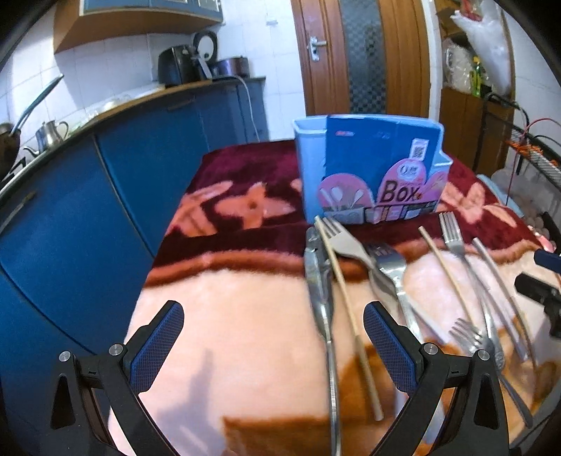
1. How long would a straight line from the blue utensil box at (372, 168) to the fork at (351, 246) be, in mm?
I'd say 76 mm.
2. Please report the distance between the lens and the fork at (351, 246). In mm, please.
The fork at (351, 246) sits about 196 mm away.
3. How much further from the camera does pixel (259, 77) appear to be than the blue utensil box at (372, 168), in mm?
965 mm behind.
4. Could you work out the distance between pixel (319, 191) and the chopstick at (347, 302), in mm?
109 mm
5. How far from the camera would you say pixel (142, 239) is, in mm?
I'd estimate 586 mm.
6. How much distance lies between pixel (259, 77) and pixel (343, 93), point to point, in mm?
roughly 563 mm
7. What distance separates the chopstick at (347, 302) from the camera, in mm?
About 158 mm.
